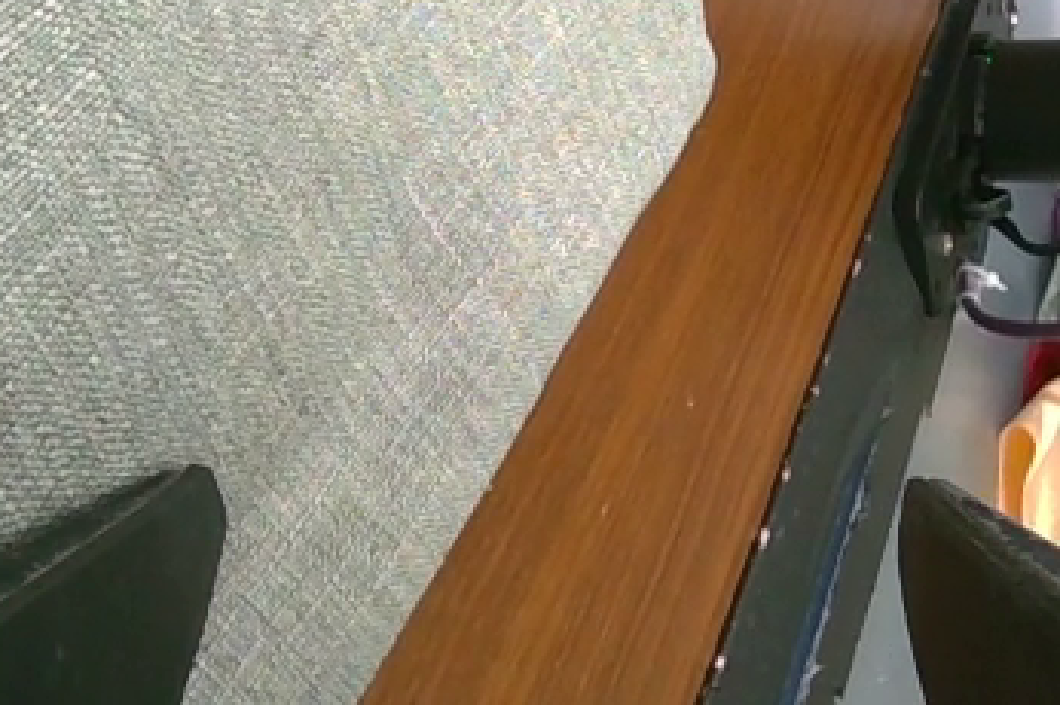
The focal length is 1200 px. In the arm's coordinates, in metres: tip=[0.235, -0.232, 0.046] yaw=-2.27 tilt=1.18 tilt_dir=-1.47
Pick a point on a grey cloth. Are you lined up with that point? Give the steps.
Grey cloth: at (163, 50)
Where the gripper would land, going straight down: (313, 461)
Gap right in the image ~ -0.025 m
Gap up in the image ~ 0.055 m
Image right, in the arm's axes = (cos(yaw), sin(yaw)) = (cos(-2.27), sin(-2.27)) = (-0.644, -0.765)
Image up, in the arm's axes = (-sin(yaw), cos(yaw)) = (0.765, -0.644)
Move = gap right * image right + gap up * image up = -0.025 * (-0.644, -0.765) + 0.055 * (0.765, -0.644) = (0.058, -0.016) m
New position = tip + move = (0.235, -0.232) + (0.058, -0.016) = (0.293, -0.248) m
Length of the move = sqrt(0.058**2 + (-0.016)**2) = 0.060 m
Lined up (within 0.02 m)? 0.060 >= 0.02, so no
